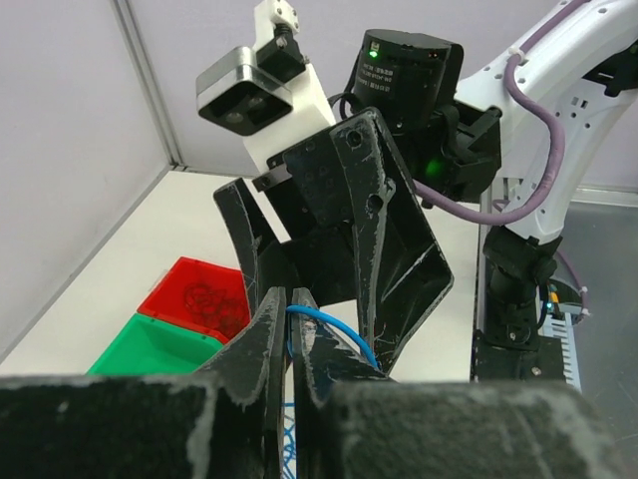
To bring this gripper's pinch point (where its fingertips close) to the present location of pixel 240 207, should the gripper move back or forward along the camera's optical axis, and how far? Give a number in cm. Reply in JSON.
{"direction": "forward", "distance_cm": 10.2}

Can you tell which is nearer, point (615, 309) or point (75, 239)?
point (615, 309)

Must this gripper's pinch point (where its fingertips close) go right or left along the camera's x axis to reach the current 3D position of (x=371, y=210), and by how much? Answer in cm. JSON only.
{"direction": "right", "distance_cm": 3.5}

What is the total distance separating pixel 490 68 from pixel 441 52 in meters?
0.13

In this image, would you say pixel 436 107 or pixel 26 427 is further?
pixel 436 107

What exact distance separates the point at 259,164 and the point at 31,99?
629mm

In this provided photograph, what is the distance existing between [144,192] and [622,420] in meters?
0.95

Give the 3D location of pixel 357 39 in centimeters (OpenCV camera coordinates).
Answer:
(6.7, -35.8, 77.5)

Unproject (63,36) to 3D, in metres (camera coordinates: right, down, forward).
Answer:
(-0.446, -0.354, 0.721)

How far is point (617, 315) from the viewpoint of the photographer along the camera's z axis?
2.111 feet

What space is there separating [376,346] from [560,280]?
622 millimetres

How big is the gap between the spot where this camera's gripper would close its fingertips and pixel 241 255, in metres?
0.11

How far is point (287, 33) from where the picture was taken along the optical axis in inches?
8.80

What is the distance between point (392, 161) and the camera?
0.21m

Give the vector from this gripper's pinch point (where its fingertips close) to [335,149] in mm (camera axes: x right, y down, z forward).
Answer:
(18, -63, 64)

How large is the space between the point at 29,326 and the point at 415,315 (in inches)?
29.48

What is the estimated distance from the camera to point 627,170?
2.656 feet

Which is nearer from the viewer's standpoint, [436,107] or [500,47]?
[436,107]

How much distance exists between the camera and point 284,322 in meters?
0.11

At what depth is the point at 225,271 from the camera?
2.171 feet

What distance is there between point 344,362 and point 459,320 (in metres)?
0.62

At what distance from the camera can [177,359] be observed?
0.64 m

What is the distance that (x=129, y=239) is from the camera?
2.795ft

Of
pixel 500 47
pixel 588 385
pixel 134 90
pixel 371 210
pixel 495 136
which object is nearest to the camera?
pixel 371 210

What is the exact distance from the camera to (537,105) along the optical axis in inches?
13.98

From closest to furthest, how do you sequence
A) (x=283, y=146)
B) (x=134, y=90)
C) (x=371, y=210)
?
(x=371, y=210), (x=283, y=146), (x=134, y=90)

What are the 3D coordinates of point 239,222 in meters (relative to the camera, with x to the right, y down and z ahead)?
(-0.047, -0.010, 0.252)
